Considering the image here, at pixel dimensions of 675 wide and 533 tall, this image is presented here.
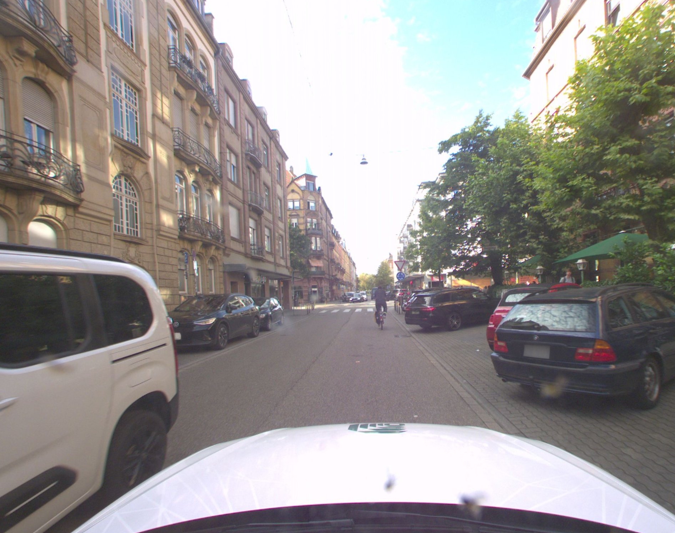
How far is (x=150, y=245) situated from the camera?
14152 mm

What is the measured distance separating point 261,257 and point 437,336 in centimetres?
1749

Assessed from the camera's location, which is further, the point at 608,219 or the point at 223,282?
the point at 223,282

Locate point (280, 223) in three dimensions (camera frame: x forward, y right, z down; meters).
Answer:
(33.73, -5.23, -3.87)

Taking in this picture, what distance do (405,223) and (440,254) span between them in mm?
41446

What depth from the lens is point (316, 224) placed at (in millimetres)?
60543

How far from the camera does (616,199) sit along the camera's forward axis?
384 inches

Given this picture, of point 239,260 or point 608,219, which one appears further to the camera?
point 239,260

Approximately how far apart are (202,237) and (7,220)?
796 cm

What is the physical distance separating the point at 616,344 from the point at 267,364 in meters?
6.41

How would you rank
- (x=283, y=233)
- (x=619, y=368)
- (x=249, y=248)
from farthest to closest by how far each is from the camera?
(x=283, y=233) > (x=249, y=248) > (x=619, y=368)

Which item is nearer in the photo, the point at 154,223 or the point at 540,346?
the point at 540,346

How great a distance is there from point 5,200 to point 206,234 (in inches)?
387

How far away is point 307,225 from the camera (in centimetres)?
5876

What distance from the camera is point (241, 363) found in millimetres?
7853

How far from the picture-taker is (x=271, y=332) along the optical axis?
1438cm

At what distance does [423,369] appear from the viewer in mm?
6356

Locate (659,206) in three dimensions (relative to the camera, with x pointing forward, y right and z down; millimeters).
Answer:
(9201, 9225, -1711)

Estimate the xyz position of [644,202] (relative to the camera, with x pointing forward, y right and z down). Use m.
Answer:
(9.31, 8.87, -1.84)

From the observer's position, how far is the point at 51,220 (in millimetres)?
10059

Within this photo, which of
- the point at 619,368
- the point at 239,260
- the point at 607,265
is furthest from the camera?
the point at 239,260

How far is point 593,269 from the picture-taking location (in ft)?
57.1

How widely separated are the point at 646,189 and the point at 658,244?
77.6 inches
